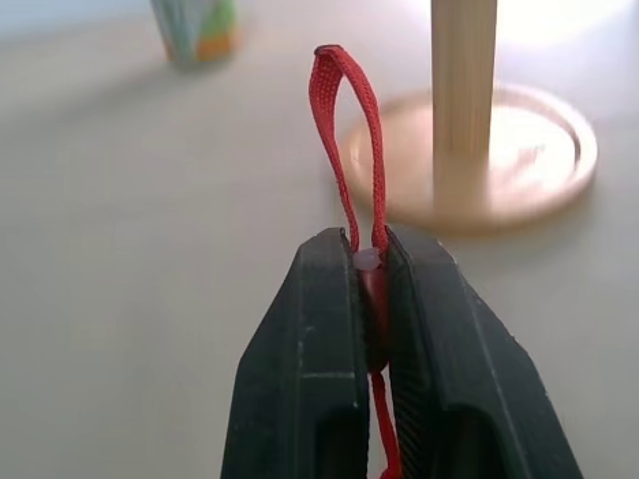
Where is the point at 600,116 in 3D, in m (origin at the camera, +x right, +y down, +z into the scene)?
(0.173, -0.076, 0.329)

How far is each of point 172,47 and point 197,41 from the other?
0.03m

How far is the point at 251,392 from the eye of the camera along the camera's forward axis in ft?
0.21

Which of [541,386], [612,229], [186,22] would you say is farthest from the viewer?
[186,22]

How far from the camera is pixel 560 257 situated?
0.748ft

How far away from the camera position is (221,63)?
20.01 inches

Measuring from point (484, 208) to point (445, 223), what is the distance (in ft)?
0.06

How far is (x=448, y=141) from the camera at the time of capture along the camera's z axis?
11.04 inches

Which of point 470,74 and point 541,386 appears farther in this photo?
point 470,74

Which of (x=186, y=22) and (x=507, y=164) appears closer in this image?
(x=507, y=164)

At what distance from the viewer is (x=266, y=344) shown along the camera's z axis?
0.226ft

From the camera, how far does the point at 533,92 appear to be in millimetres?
367

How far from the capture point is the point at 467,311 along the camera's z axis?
0.230 feet

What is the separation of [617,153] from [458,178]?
9.7 cm

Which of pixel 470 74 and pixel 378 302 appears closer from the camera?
pixel 378 302

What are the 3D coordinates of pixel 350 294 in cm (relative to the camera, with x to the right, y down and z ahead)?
(0.4, 0.7, 7.3)

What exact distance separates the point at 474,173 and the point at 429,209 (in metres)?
0.04

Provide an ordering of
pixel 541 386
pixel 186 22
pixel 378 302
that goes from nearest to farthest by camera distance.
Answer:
1. pixel 541 386
2. pixel 378 302
3. pixel 186 22

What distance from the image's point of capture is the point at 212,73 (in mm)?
491

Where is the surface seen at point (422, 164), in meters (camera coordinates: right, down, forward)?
(0.054, -0.040, 0.283)

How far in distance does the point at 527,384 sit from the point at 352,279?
26 mm

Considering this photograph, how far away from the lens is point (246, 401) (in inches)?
2.48

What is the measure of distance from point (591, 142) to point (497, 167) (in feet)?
0.19
